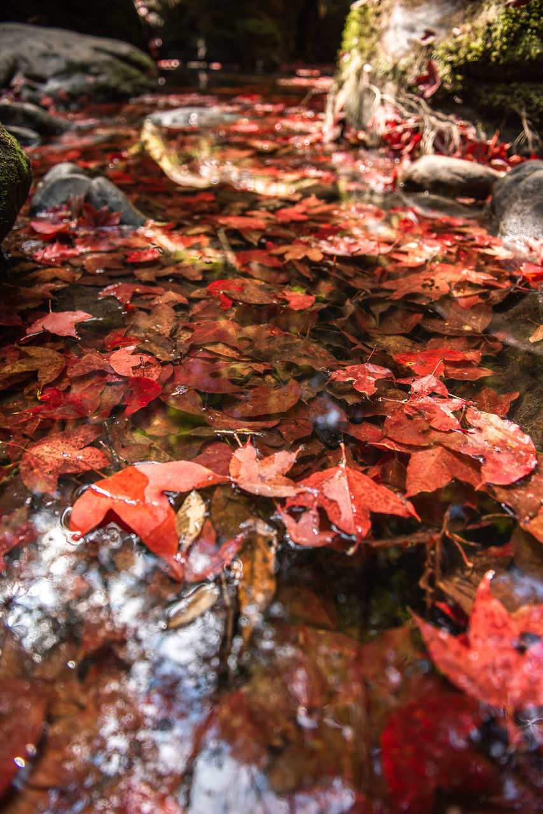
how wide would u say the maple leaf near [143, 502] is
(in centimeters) I'd say 10.4 centimeters.
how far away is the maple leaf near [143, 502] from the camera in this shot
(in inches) Maybe 13.1 inches.
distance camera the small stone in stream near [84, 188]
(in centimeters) 71.9 centimeters from the camera.
